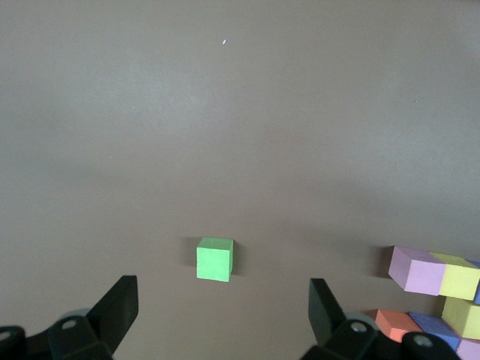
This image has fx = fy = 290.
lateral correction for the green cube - Left 4.1 cm
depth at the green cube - 51.8 cm
